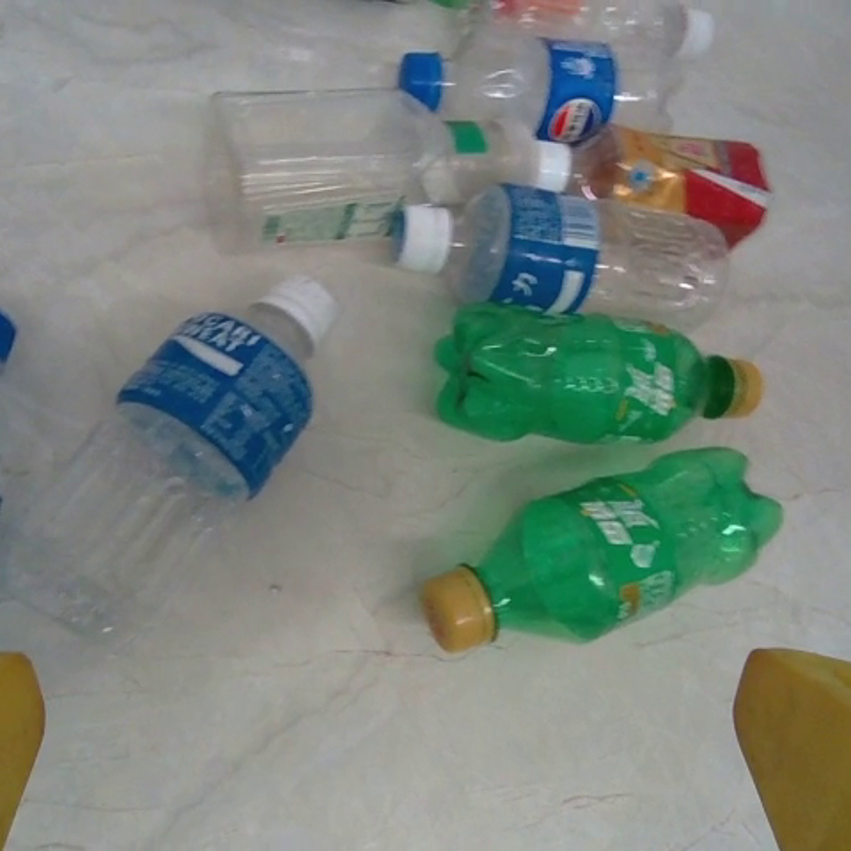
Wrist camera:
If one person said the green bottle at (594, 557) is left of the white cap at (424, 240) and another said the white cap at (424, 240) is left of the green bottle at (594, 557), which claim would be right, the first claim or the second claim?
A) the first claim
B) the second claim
B
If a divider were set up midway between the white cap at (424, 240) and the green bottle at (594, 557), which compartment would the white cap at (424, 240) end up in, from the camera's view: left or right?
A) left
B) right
A
